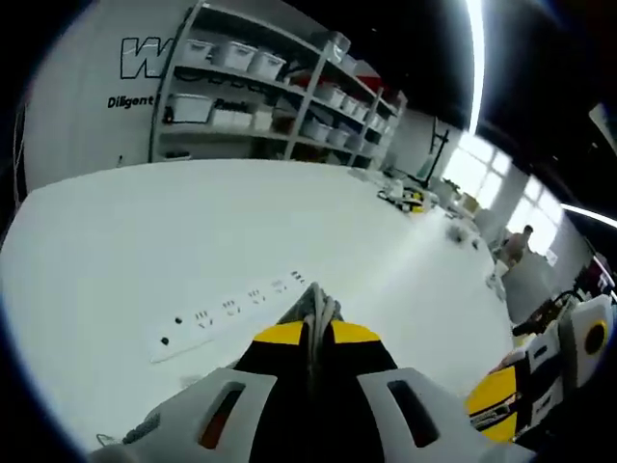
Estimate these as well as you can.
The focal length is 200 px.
Operator: How far does the camera sit from the spot at [290, 294] (inches)? Use a full sentence.
Robot: The distance from the camera to the spot at [290, 294] comes out to 11.7 inches.
Operator: Find the distance between the spot at [335, 277] and the camera. Answer in inches. Use a full sentence.
Robot: The spot at [335, 277] sits 14.5 inches from the camera.
Operator: Which is the far one, the spot at [339, 73] or the spot at [161, 328]? Use a full sentence.
Robot: Between the spot at [339, 73] and the spot at [161, 328], the more distant from the lens is the spot at [339, 73].
Operator: Nearer to camera: the spot at [270, 285], or the spot at [236, 157]? Use a full sentence.
Robot: Looking at the spot at [270, 285] and the spot at [236, 157], the camera sits closer to the spot at [270, 285].
Operator: Tell me how far into the scene the spot at [316, 253] sits, measured from the camera. Answer in inches. Use a full sentence.
Robot: By my estimate, the spot at [316, 253] is 16.1 inches from the camera.
